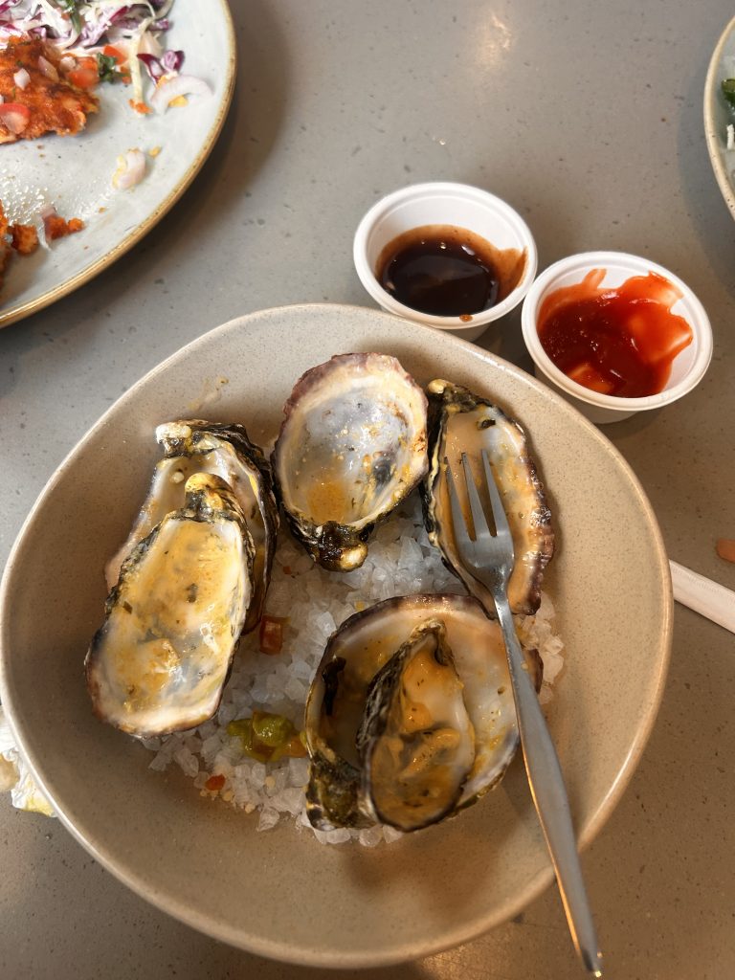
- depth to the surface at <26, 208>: 32.2 centimetres.
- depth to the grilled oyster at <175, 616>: 23.0 centimetres.
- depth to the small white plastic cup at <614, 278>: 27.3 centimetres.
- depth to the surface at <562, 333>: 27.2 centimetres.
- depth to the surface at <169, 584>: 23.0 centimetres.
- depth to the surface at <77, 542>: 23.0 centimetres.
